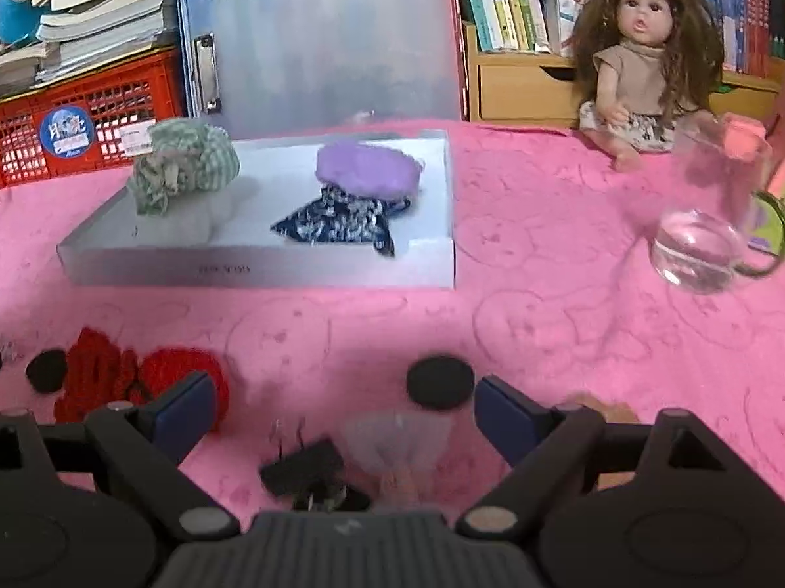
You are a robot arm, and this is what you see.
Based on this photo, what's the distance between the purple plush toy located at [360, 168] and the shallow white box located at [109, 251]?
189 millimetres
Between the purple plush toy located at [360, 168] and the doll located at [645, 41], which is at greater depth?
The doll
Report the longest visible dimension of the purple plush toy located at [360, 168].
76 millimetres
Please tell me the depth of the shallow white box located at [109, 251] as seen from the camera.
323 millimetres
